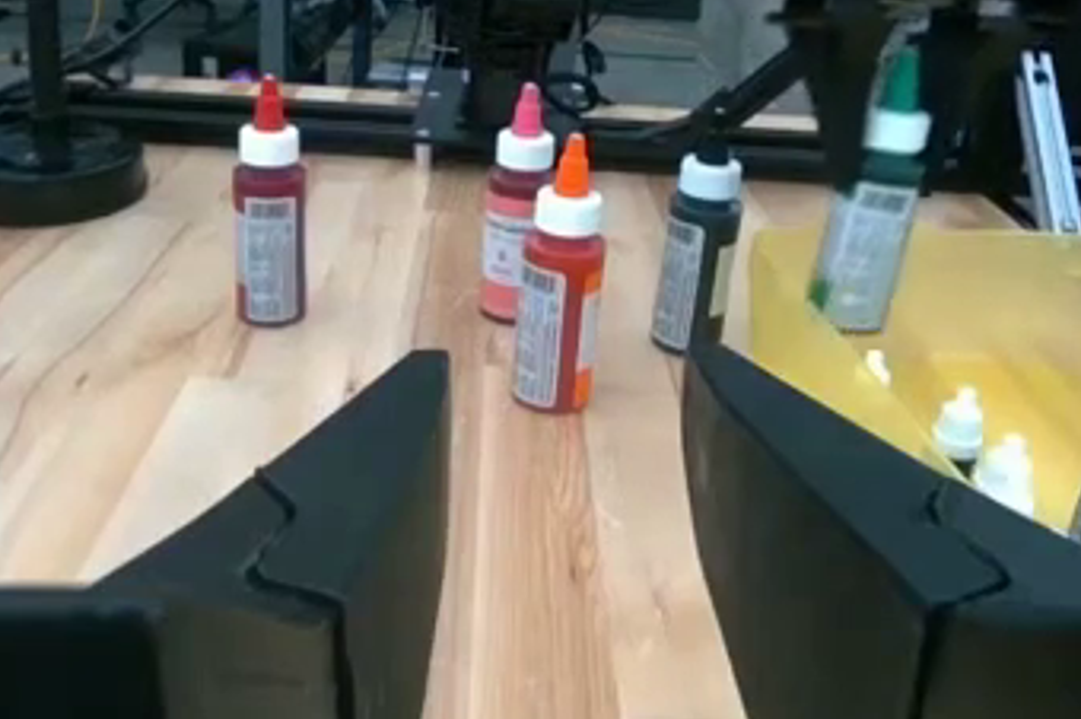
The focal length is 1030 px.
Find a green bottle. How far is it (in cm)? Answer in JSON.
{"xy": [872, 211], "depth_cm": 42.7}
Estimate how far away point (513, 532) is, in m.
0.372
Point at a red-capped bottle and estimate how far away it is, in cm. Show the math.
Position in the image: (271, 173)
Edge pixels: (270, 77), (270, 326)
Apparent span = 326 - 77 = 249 px
True span ≈ 12.0 cm
Distance from the camera = focal length × true span / apparent span = 1030 × 12.0 / 249 = 49.6 cm
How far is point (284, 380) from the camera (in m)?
0.460
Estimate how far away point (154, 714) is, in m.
0.036
